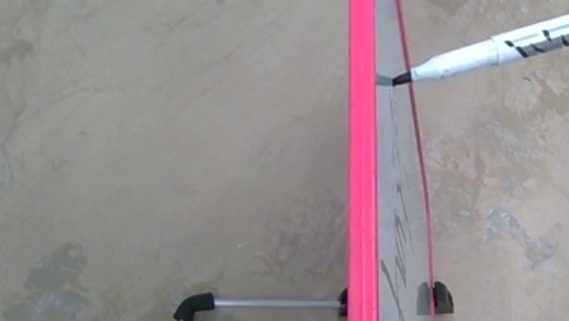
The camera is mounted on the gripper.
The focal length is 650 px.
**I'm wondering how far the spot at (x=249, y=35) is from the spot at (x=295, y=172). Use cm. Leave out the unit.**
12.1

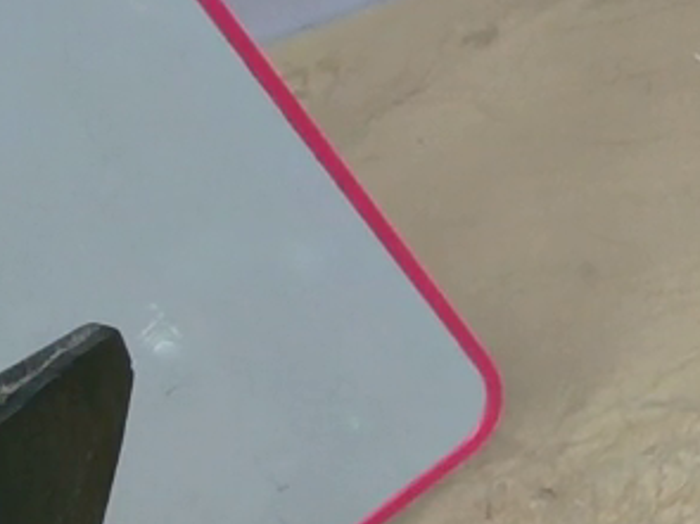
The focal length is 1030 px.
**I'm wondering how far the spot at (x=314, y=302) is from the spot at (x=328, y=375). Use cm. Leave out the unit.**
2.7

